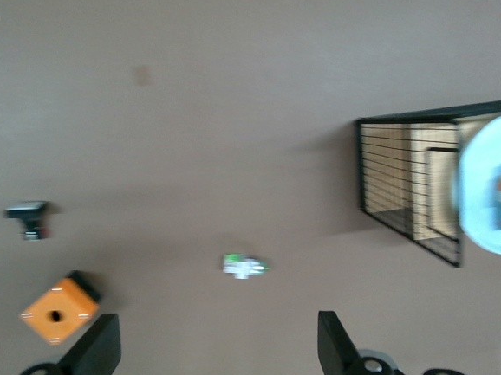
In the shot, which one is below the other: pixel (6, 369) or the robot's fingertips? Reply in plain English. In the shot, pixel (6, 369) is below the robot's fingertips.
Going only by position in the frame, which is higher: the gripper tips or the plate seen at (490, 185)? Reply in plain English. In the frame, the plate seen at (490, 185) appears higher than the gripper tips.
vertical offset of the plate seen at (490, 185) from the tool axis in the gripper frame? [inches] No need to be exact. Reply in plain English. Move 2 in up.
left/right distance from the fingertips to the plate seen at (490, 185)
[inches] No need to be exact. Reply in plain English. Roughly 12 in to the right.
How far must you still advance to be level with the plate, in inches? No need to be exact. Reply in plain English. It's 10 in.
